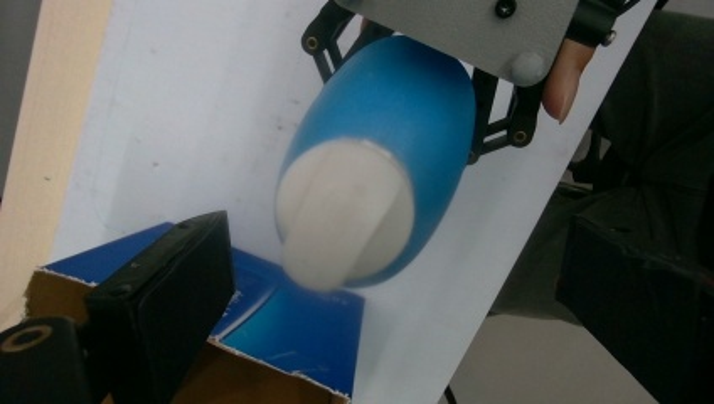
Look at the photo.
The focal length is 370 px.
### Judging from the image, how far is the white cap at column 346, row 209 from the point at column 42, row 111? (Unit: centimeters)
About 51.2 cm

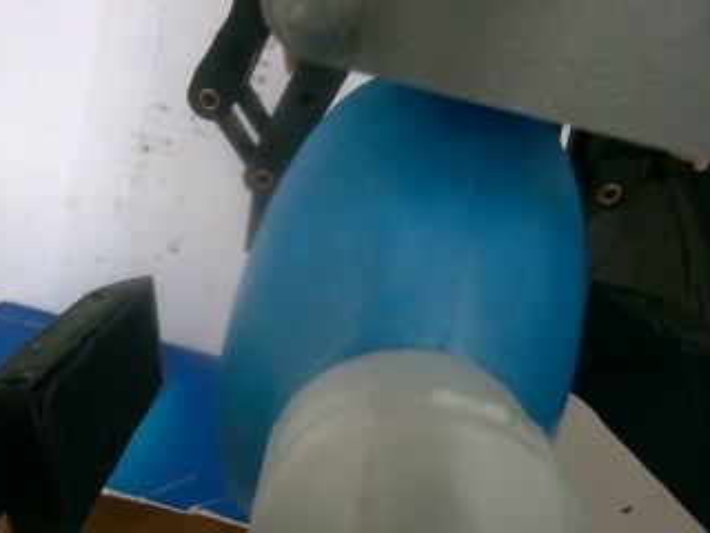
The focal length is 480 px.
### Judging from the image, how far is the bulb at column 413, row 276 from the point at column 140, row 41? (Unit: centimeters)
About 33.6 cm

